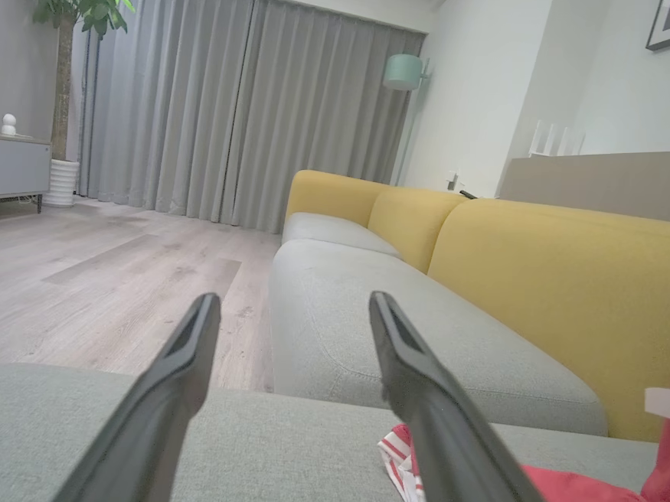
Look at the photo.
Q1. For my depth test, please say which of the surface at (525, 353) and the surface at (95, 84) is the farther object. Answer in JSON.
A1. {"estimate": "surface at (95, 84)"}

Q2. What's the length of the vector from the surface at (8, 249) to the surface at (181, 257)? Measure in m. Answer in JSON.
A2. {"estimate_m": 0.85}

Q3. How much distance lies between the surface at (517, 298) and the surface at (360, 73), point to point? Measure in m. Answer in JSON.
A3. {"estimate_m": 3.05}

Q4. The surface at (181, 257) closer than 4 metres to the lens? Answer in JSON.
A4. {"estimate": true}

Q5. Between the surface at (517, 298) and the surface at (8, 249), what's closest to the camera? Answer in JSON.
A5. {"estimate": "surface at (517, 298)"}

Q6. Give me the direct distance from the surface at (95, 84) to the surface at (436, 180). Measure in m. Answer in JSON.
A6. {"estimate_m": 3.07}

